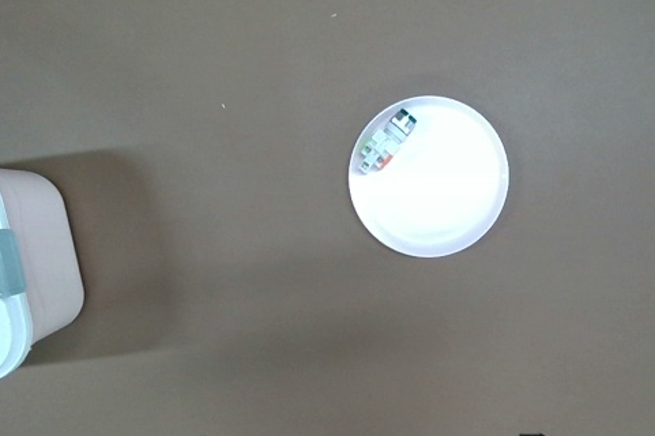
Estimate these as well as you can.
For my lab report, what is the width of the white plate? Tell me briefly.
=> 7.3 inches
